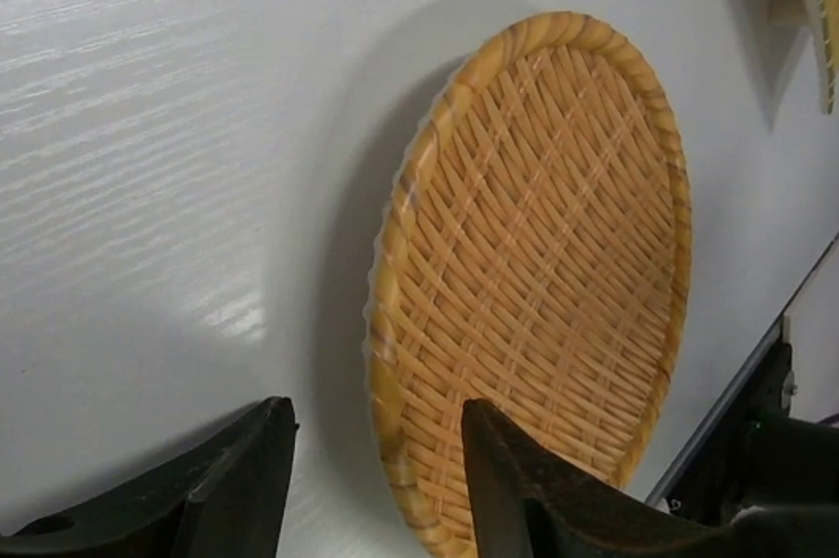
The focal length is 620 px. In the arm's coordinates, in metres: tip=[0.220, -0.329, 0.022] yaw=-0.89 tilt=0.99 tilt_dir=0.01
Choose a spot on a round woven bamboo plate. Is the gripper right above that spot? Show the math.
Round woven bamboo plate: pixel (551, 256)
Going straight down, the gripper lands at: (371, 411)
Error right in the image ≈ 0.082 m
Error up in the image ≈ 0.034 m
Image right, in the arm's axes = (cos(yaw), sin(yaw)) = (cos(-0.89), sin(-0.89)) = (0.629, -0.777)
Image up, in the arm's axes = (-sin(yaw), cos(yaw)) = (0.777, 0.629)
Move = error right × image right + error up × image up = 0.082 × (0.629, -0.777) + 0.034 × (0.777, 0.629) = (0.078, -0.042) m
Target = tip + move = (0.220, -0.329) + (0.078, -0.042) = (0.298, -0.371) m
Length of the move = √(0.078² + (-0.042)²) = 0.089 m
Lined up (within 0.02 m)? 0.089 ≥ 0.02, so no
